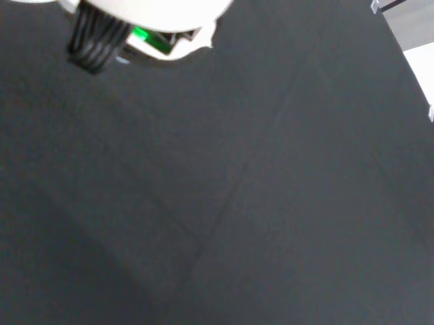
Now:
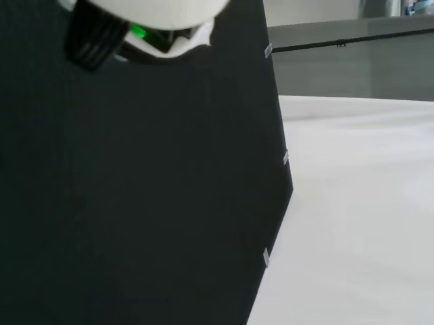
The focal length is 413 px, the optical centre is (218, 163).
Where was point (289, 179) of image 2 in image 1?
out of view
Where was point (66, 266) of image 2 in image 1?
[225, 271]
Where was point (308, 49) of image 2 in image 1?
out of view
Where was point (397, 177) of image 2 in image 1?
out of view
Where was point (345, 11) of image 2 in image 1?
out of view
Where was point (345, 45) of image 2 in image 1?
out of view
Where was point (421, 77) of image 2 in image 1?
out of view
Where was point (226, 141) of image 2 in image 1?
[354, 113]
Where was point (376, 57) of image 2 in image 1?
out of view
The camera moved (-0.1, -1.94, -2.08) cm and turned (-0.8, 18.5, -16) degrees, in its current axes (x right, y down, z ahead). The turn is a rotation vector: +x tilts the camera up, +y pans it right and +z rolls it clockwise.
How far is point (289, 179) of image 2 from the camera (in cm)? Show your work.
In image 1: out of view, so can't triangulate
Estimated depth ≈ 110.5 cm
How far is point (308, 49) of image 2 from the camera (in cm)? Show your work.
In image 1: out of view, so can't triangulate
Estimated depth ≈ 220.8 cm
